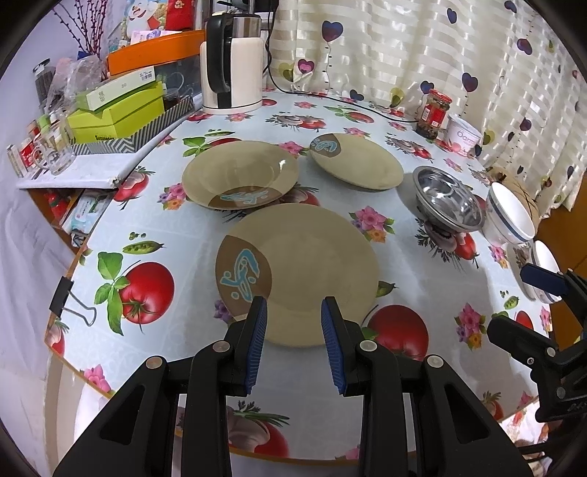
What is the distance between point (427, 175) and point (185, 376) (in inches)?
14.15

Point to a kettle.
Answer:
[233, 61]

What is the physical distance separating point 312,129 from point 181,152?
242mm

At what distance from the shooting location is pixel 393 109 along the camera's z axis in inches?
21.67

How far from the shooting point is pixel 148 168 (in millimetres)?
290

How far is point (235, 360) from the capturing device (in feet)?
0.238

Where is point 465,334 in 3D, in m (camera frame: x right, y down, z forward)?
(0.190, 0.096, 0.179)

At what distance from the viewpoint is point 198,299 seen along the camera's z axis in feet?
0.611

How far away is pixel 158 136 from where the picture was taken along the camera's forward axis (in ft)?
1.209

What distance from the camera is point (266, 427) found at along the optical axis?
0.129 metres

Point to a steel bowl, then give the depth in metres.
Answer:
(449, 200), 0.289 metres

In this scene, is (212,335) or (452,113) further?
(452,113)

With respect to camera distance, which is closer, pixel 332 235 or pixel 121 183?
pixel 332 235

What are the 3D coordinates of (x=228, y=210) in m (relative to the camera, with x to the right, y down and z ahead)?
(-0.073, -0.041, 0.250)

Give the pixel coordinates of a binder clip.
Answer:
(70, 299)

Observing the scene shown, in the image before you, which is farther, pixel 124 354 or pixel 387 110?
pixel 387 110

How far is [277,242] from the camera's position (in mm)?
225

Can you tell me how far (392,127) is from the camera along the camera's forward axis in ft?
1.525

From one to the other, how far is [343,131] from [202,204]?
0.317 meters

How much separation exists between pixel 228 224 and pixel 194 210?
50mm
